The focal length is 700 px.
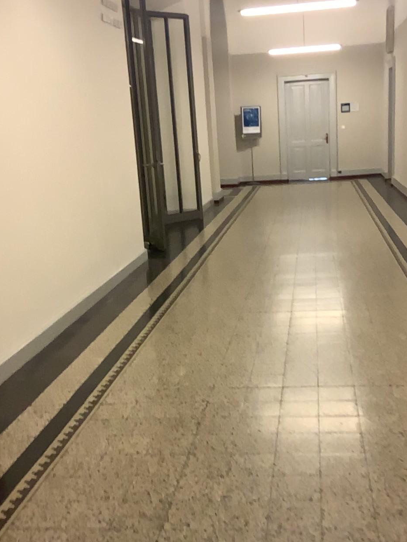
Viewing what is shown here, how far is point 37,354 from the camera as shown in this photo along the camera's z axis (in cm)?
477

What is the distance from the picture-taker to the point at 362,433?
3245mm

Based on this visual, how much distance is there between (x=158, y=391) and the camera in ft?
12.9

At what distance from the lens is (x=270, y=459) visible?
3.06 metres

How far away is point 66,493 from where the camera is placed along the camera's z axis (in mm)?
2905

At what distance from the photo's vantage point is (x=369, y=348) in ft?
14.3

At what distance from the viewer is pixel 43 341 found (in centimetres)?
500

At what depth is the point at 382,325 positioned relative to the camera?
4770 mm

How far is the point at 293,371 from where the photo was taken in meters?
4.09

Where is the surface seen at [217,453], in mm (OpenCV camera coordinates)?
(65, 833, 3158)
